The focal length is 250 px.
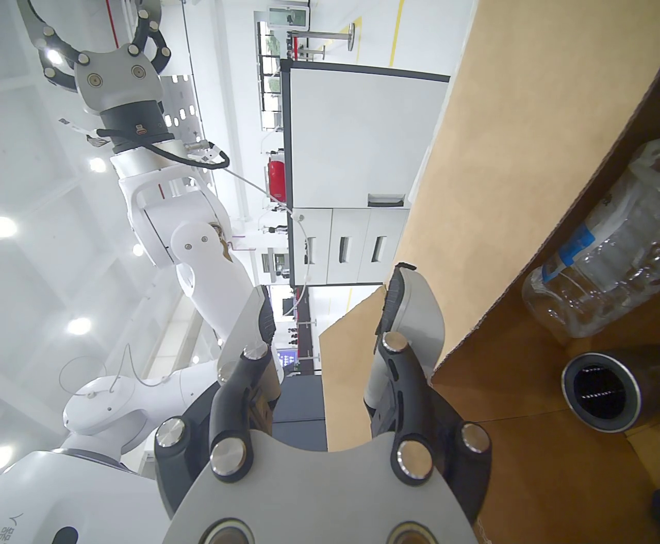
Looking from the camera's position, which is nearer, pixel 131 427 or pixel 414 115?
pixel 131 427

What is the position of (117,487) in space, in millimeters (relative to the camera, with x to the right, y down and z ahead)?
(-256, 258, 307)

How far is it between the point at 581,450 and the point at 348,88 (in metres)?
0.75

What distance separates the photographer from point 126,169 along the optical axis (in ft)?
0.81

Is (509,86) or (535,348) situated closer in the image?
(509,86)

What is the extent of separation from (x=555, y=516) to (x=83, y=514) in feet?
1.45

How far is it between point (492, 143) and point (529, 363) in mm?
189

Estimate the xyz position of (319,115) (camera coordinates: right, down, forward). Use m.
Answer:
(-0.002, -0.426, 0.627)

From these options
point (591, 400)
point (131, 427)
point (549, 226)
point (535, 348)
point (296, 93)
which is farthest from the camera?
point (296, 93)

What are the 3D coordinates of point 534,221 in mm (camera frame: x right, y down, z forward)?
(93, -26, 104)

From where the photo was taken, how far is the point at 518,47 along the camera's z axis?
0.10 metres

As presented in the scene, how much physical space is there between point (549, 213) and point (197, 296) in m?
0.33

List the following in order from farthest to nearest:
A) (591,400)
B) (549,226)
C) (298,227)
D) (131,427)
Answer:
1. (298,227)
2. (131,427)
3. (591,400)
4. (549,226)

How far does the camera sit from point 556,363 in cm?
20.9

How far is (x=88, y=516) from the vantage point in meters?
0.26

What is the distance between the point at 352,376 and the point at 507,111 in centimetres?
24.2

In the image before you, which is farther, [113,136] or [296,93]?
[296,93]

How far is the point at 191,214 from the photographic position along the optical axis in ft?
0.95

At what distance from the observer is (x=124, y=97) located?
0.22m

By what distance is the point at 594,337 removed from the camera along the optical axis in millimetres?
207

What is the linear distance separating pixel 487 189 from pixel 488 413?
6.32 inches

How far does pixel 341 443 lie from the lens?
0.770 feet

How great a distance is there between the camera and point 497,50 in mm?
114
